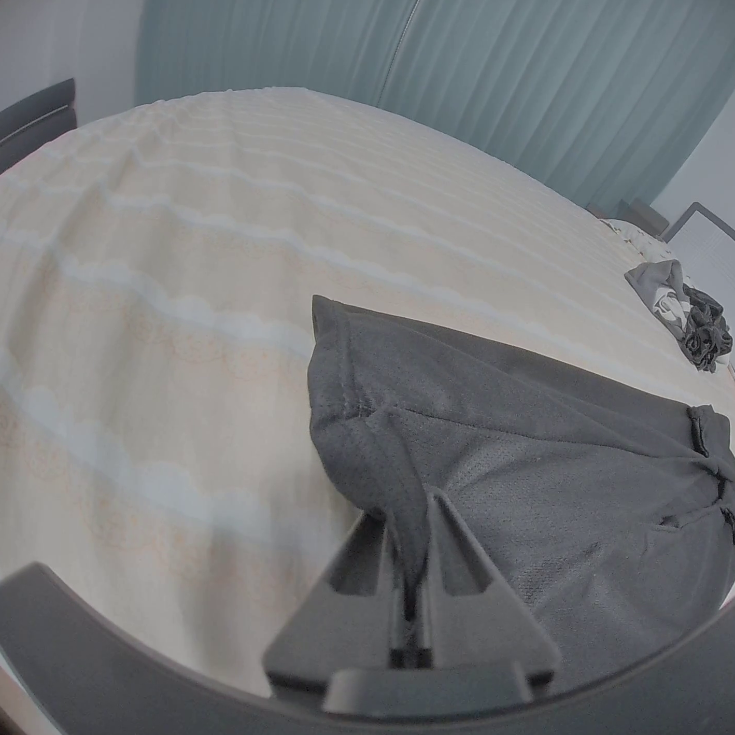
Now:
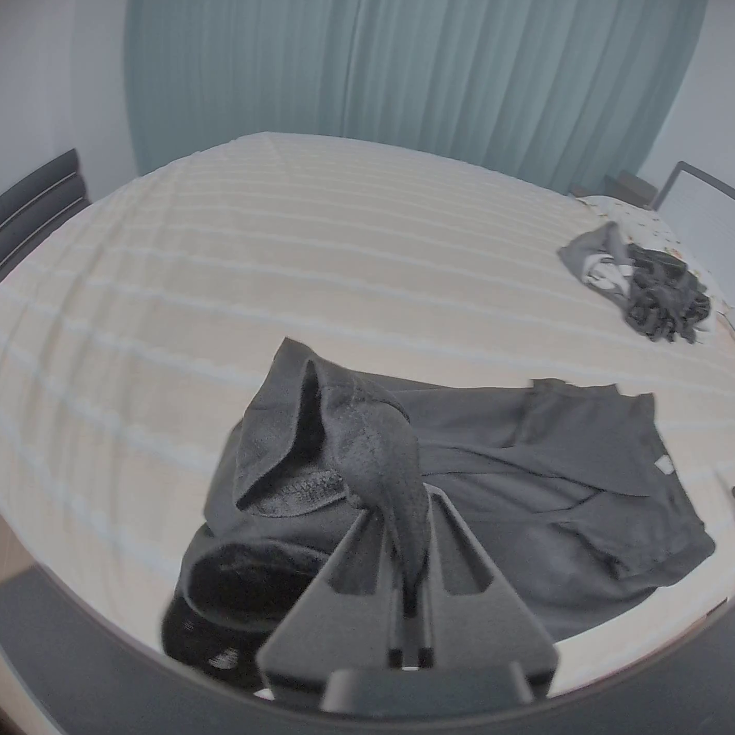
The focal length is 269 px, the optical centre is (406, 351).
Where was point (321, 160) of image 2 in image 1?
[391, 125]
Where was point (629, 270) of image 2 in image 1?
[687, 306]
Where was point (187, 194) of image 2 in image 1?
[252, 119]
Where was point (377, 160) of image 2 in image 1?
[443, 141]
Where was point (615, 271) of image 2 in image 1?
[678, 306]
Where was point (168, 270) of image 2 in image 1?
[285, 204]
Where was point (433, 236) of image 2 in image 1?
[555, 243]
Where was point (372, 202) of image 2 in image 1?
[483, 189]
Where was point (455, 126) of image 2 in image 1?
[497, 123]
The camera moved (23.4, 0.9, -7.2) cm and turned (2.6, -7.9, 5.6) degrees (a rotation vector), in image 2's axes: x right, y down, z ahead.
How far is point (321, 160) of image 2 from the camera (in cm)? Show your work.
Match in image 1: (391, 125)
Lens distortion: too large to triangulate
Estimated depth: about 66.0 cm
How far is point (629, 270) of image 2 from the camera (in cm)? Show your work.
Match in image 1: (687, 306)
Lens distortion: too large to triangulate
Estimated depth: about 40.2 cm
